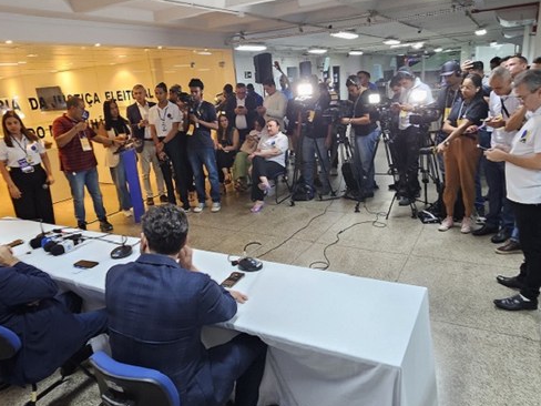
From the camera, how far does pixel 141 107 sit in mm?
5305

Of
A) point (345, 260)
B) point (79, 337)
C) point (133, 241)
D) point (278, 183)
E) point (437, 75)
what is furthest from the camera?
point (437, 75)

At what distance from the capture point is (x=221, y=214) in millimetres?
5122

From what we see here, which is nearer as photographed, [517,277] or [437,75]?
[517,277]

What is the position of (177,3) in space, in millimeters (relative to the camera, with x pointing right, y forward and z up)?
(-1174, 4712, 2515)

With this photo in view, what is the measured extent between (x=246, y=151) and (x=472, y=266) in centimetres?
337

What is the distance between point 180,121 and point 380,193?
9.56ft

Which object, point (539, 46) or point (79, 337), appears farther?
point (539, 46)

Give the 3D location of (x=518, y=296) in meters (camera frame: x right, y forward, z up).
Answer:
(1.62, 2.77, -0.62)

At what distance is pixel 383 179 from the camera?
624cm

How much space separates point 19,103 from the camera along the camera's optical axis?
5378 mm

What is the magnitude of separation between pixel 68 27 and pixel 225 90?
2441 mm

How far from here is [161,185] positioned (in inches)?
223

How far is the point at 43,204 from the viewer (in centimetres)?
401

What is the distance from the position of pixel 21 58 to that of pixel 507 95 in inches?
216

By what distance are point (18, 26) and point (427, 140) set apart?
4915 millimetres

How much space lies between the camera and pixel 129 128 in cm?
519

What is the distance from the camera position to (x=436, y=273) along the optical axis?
3280mm

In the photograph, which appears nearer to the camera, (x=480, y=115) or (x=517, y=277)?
(x=517, y=277)

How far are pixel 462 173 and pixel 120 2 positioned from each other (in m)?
4.23

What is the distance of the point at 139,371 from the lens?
1244 mm

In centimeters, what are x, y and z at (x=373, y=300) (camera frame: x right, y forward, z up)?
(43, 173, -42)

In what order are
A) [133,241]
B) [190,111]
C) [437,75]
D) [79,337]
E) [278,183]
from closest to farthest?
[79,337] → [133,241] → [190,111] → [278,183] → [437,75]
